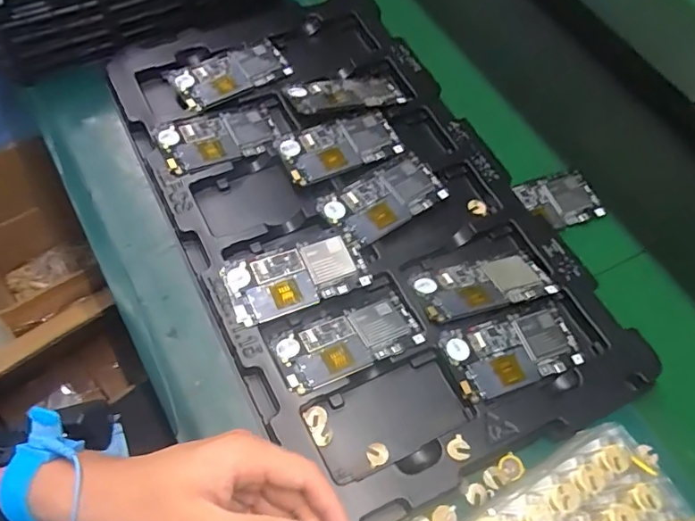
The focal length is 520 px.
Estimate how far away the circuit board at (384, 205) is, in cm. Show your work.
Opposite edges: (338, 227), (431, 170)
True size ≈ 10.7 cm
Size in pixels = √((431 − 338)² + (227 − 170)²) = 109 px
Depth = focal length × true size ÷ size in pixels = 520 × 10.7 ÷ 109 = 51.0 cm
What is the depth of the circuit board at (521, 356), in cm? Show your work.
Opposite edges: (452, 364), (576, 328)
True size ≈ 11.2 cm
Size in pixels = √((576 − 452)² + (364 − 328)²) = 129 px
Depth = focal length × true size ÷ size in pixels = 520 × 11.2 ÷ 129 = 45.1 cm
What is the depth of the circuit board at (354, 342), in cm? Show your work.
Opposite edges: (277, 369), (412, 317)
True size ≈ 12.6 cm
Size in pixels = √((412 − 277)² + (369 − 317)²) = 145 px
Depth = focal length × true size ÷ size in pixels = 520 × 12.6 ÷ 145 = 45.2 cm
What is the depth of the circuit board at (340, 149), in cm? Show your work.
Opposite edges: (284, 165), (392, 128)
True size ≈ 11.8 cm
Size in pixels = √((392 − 284)² + (165 − 128)²) = 114 px
Depth = focal length × true size ÷ size in pixels = 520 × 11.8 ÷ 114 = 53.8 cm
